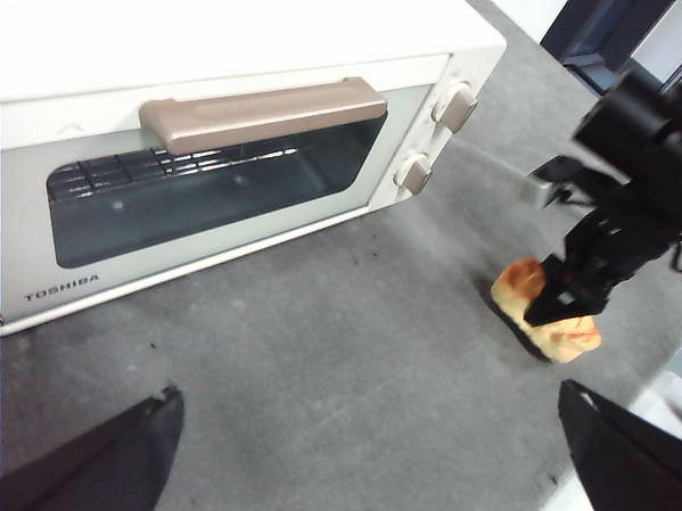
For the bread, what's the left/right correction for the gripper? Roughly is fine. Something like 173 mm to the right.
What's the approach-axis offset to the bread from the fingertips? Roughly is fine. Roughly 319 mm.
